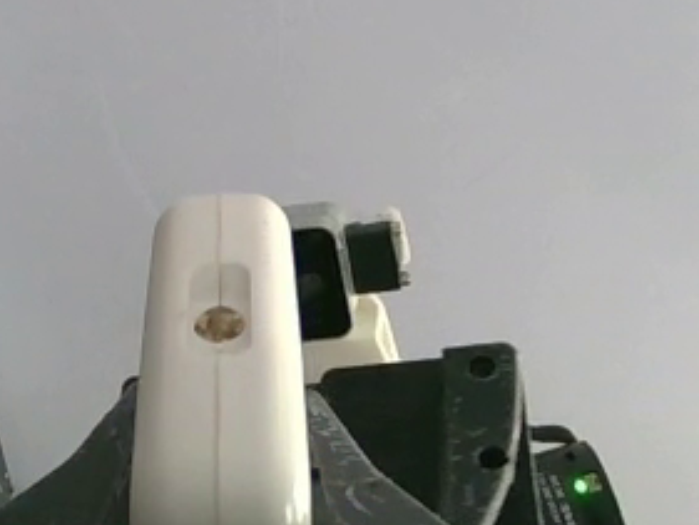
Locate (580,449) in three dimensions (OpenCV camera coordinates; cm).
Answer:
(8.5, 6.9, 36.9)

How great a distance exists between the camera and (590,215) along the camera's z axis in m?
0.794

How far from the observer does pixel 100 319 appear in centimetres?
76.0

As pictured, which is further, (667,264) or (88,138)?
(667,264)

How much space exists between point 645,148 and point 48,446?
533mm

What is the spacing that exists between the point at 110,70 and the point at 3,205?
0.441 ft

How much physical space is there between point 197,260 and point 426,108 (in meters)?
0.675

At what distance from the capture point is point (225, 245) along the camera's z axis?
10.9cm

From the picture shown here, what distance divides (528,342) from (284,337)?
721 mm

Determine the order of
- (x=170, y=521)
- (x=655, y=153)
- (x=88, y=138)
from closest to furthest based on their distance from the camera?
(x=170, y=521)
(x=88, y=138)
(x=655, y=153)

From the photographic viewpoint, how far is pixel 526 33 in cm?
76.7

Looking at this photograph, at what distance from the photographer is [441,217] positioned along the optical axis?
0.781 m

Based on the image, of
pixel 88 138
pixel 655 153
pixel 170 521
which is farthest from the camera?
pixel 655 153

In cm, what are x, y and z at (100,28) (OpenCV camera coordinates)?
(-19.0, -17.9, 72.8)

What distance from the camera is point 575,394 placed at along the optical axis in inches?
32.12

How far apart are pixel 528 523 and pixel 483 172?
20.69 inches

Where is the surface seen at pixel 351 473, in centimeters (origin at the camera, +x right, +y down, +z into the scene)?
(0.0, 2.3, 10.6)

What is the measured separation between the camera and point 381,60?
75.8 centimetres

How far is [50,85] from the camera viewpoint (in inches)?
28.69

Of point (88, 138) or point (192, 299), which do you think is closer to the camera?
point (192, 299)

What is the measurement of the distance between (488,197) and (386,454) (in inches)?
20.40

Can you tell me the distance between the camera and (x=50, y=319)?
75.5 cm

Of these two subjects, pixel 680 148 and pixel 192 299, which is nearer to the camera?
pixel 192 299
